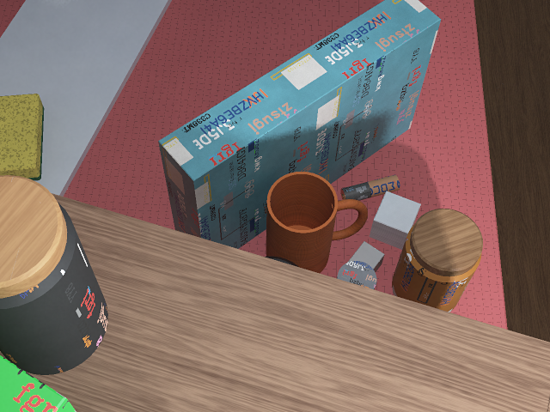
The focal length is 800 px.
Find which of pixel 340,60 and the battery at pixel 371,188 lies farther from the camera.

the battery at pixel 371,188

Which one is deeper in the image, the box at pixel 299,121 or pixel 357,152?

pixel 357,152

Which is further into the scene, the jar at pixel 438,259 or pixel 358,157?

pixel 358,157

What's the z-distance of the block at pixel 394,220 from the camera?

about 33.6 in

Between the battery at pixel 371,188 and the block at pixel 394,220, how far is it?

about 2.4 in

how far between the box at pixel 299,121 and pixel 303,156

about 2.8 in

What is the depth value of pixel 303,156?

about 32.1 in

